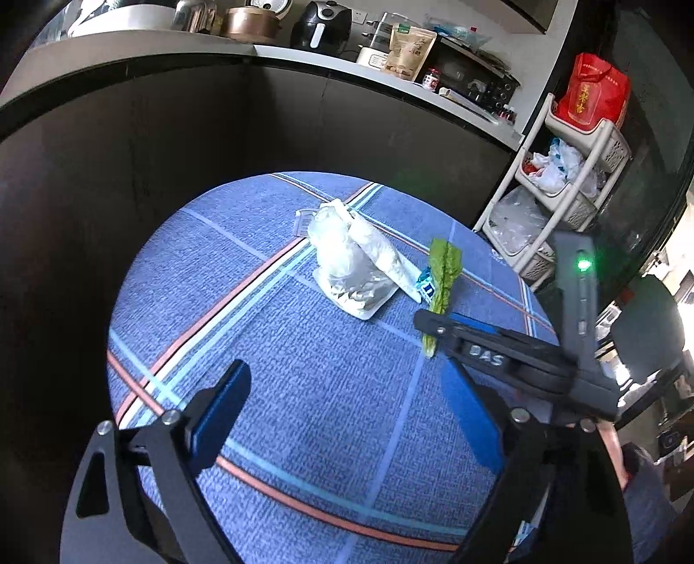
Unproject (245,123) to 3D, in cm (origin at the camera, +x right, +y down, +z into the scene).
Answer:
(-40.5, -65.4, 85.5)

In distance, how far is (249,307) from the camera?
20.8 centimetres

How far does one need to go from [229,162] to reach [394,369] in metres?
1.051

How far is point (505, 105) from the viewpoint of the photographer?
0.950 metres

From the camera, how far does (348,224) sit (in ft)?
0.775

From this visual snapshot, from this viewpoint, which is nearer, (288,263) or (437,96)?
(288,263)

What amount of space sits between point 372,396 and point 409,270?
0.142 meters

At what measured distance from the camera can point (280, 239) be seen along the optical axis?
278 mm

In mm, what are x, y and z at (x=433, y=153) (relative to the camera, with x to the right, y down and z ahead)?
(372, -584, 1007)

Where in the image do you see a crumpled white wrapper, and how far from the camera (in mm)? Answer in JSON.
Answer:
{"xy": [353, 264], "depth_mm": 237}

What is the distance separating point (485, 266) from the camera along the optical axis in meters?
0.387

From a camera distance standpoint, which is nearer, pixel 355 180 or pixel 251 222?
pixel 251 222

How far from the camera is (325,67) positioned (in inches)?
28.48

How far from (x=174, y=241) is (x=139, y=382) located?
149mm

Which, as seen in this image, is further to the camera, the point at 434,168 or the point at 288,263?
the point at 434,168

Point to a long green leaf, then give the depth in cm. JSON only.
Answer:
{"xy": [442, 282], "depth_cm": 25.9}

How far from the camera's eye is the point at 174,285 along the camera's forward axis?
7.64 inches

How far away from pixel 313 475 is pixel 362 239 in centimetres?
19.3

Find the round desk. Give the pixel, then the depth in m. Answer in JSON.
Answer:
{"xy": [282, 390], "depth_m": 0.171}

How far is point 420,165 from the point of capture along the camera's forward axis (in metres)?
1.052
